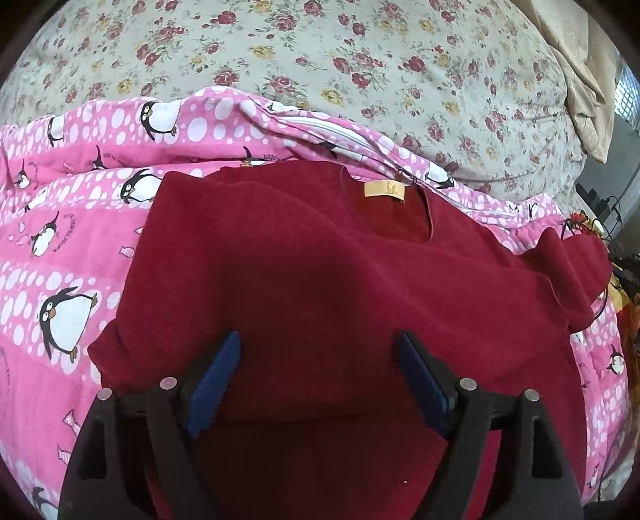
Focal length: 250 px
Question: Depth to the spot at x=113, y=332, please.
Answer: about 8.9 centimeters

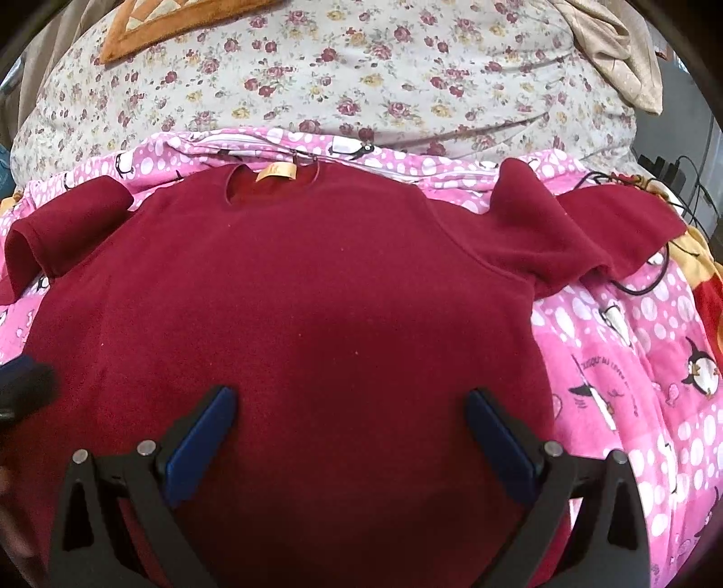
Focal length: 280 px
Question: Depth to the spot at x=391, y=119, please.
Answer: about 27.7 centimeters

